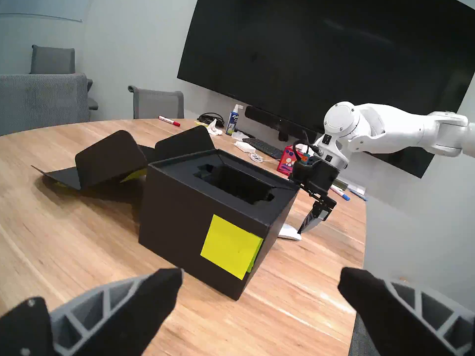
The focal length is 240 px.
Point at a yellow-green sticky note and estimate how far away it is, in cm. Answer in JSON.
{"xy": [232, 251], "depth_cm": 35.0}
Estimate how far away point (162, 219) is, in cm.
37.6
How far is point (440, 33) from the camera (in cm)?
98.1
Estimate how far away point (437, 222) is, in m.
1.391
